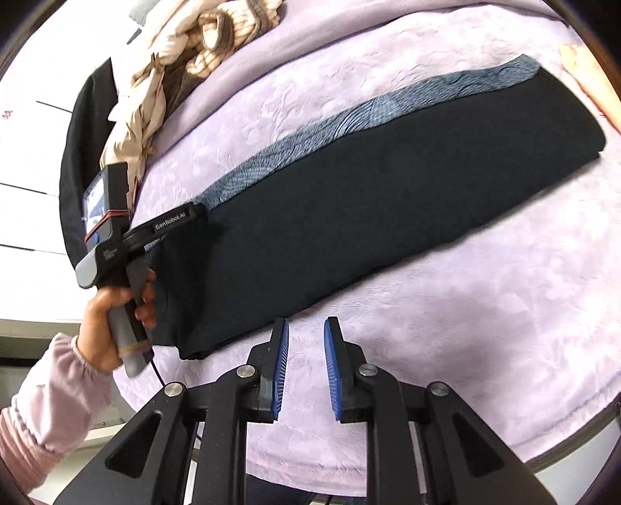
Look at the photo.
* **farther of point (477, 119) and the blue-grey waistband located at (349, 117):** the blue-grey waistband located at (349, 117)
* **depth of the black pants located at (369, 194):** 18.7 cm
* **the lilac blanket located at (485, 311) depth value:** 13.6 cm
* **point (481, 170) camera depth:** 14.3 cm
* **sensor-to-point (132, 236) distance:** 14.7 cm
